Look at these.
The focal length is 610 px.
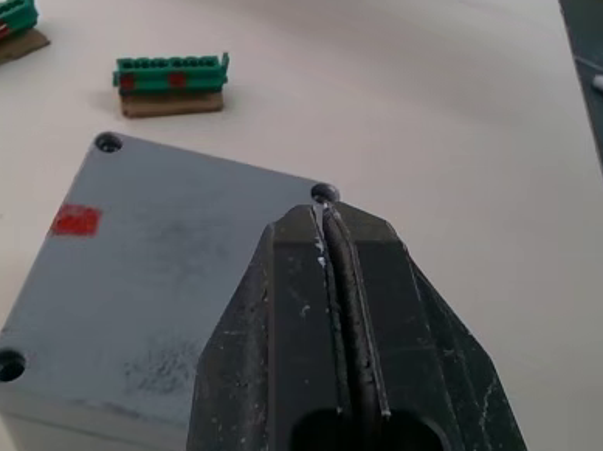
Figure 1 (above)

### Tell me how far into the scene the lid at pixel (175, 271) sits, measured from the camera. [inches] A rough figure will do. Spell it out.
Six inches.

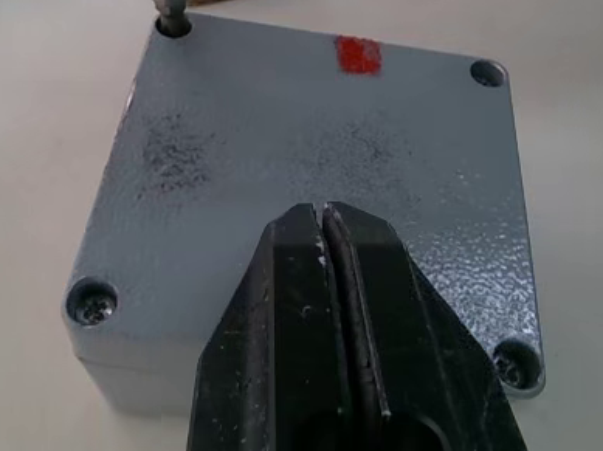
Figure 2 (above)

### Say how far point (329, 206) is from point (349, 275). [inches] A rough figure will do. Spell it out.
One inch.

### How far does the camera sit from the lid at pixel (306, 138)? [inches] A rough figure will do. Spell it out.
Four inches.

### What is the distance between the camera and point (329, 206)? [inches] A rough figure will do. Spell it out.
Four inches.

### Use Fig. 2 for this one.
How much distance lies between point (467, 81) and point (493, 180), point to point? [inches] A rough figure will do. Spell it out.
One inch.

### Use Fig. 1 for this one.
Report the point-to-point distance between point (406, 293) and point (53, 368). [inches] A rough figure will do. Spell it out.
Three inches.

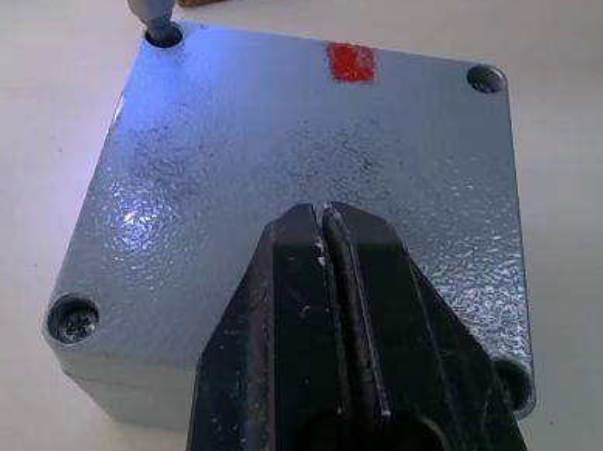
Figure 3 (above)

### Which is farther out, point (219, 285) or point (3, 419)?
Point (3, 419).

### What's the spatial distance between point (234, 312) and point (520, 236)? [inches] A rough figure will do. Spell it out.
Two inches.

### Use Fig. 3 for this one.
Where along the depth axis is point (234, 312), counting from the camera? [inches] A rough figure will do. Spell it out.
Three inches.

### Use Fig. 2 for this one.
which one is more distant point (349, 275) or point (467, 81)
Point (467, 81).

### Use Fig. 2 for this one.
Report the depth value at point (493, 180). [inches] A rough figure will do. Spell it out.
Four inches.

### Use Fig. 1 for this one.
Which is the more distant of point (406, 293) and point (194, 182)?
Point (194, 182).

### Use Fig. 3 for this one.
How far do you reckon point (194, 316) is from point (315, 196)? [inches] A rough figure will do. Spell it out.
One inch.

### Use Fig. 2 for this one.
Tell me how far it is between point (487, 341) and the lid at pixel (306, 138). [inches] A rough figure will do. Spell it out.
Two inches.

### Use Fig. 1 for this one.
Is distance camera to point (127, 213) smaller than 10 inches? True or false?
True.

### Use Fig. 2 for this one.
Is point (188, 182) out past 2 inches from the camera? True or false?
True.

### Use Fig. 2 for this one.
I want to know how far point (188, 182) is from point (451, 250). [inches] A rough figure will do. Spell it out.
Two inches.

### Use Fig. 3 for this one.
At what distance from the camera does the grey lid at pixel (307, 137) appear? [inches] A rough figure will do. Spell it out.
Four inches.

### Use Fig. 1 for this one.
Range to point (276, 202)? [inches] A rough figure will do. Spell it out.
Six inches.

